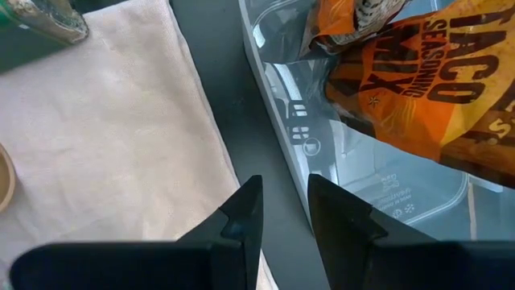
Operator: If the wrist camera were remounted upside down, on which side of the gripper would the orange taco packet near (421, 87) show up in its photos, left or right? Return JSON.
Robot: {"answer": "left"}
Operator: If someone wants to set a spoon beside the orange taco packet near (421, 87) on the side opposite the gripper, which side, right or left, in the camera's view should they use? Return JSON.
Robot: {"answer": "right"}
